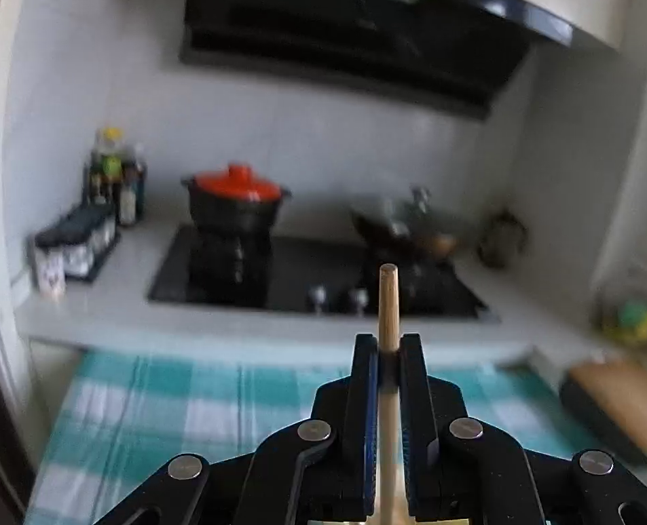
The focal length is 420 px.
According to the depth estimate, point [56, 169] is 73.8 centimetres from the camera.
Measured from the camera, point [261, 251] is 97.4 centimetres away.
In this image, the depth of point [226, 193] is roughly 83.0 centimetres.
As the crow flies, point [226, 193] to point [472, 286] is 67.8 centimetres.
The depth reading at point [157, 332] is 65.9 centimetres.
